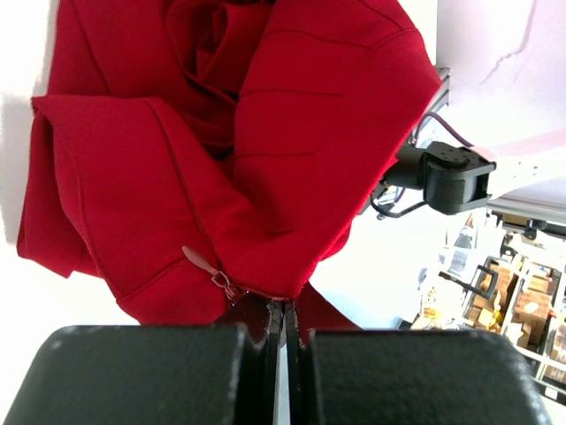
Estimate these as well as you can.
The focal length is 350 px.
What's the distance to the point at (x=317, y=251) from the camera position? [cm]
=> It's 12.2 cm away.
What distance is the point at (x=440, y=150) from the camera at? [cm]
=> About 47.8 cm.
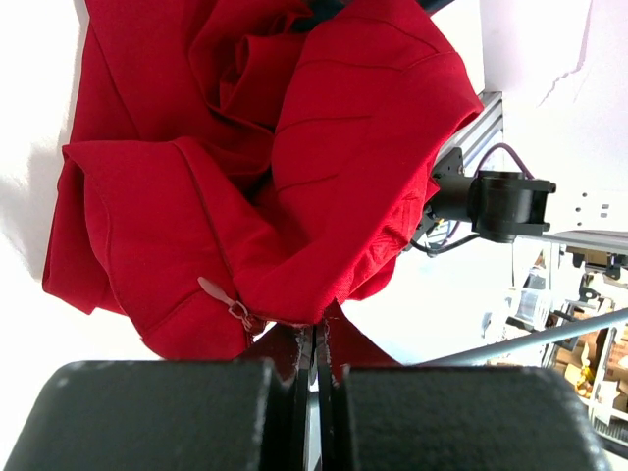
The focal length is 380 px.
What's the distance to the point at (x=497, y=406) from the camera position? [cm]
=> It's 3.2 cm away.
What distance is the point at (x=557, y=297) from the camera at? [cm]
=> About 147.7 cm.
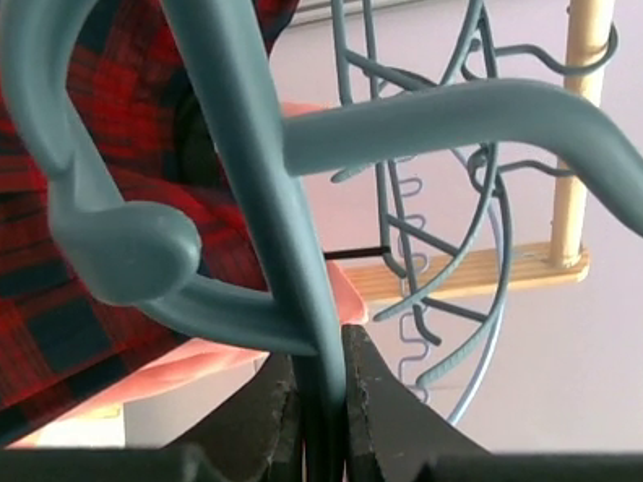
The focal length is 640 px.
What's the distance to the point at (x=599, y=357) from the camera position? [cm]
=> It's 78.7 cm away.
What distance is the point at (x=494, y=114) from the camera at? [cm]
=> About 7.7 cm.
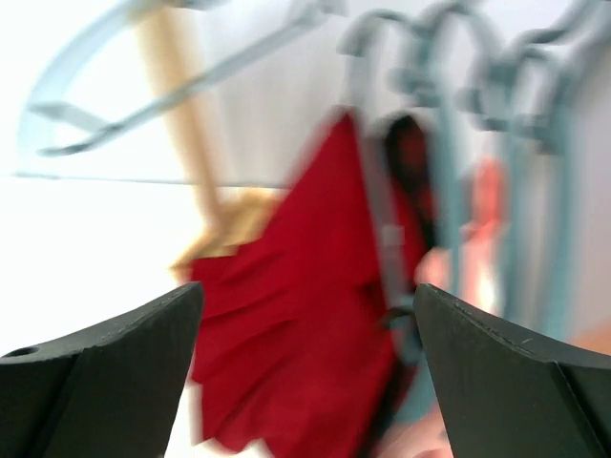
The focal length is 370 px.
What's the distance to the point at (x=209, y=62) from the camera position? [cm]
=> It's 59.2 cm away.
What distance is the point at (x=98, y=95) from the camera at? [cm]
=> About 64.6 cm.
